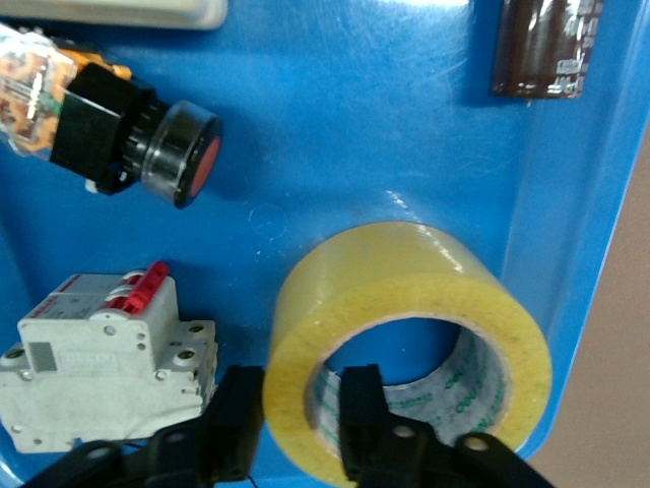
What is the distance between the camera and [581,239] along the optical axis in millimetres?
151

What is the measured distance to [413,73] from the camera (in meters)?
0.147

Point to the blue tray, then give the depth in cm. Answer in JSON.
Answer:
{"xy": [335, 122], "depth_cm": 15.2}

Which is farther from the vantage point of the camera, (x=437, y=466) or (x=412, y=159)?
(x=412, y=159)

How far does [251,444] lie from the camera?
0.394 ft

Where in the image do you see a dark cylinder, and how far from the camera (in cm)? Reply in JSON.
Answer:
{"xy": [537, 46], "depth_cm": 12.5}

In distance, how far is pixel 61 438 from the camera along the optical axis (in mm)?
161

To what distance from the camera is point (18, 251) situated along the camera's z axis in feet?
0.532

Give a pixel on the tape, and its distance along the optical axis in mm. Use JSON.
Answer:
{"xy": [406, 295], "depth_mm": 126}

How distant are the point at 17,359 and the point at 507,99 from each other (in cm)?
21.5

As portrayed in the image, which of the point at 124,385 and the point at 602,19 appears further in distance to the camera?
the point at 124,385

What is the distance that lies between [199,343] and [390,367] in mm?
98

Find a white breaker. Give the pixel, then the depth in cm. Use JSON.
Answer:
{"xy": [103, 356], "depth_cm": 14.8}

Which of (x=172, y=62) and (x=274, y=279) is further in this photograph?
(x=274, y=279)

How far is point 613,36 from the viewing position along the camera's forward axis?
0.128 meters

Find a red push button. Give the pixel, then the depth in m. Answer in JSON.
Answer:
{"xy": [168, 153], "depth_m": 0.123}

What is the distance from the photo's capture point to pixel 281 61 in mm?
142

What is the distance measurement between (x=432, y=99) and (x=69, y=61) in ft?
0.400

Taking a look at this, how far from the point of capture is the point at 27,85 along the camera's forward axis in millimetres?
115

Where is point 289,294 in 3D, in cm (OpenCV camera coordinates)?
(-1.5, 1.8, 15.8)

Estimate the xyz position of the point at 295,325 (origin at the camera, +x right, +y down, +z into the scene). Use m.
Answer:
(-0.011, 0.025, 0.129)

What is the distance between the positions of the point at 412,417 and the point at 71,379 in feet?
0.477
